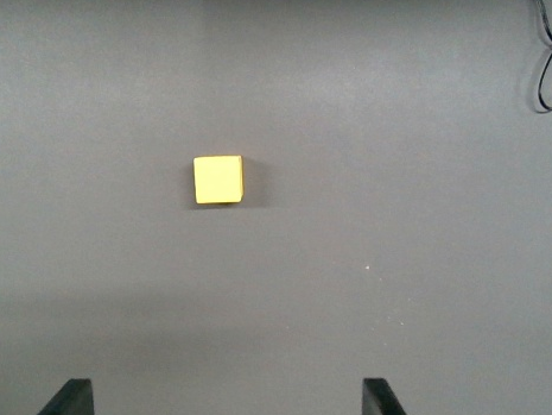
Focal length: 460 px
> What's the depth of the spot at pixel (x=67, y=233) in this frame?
22.0in
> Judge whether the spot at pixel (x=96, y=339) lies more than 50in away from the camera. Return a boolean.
false
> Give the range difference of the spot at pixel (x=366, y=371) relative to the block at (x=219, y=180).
3.4in
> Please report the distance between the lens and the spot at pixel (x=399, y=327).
23.1in
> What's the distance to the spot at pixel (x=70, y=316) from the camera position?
22.5in
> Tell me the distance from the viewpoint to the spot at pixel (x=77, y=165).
21.7in
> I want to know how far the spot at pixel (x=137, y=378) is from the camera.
23.0in
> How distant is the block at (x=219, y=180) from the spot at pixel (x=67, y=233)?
8.5in
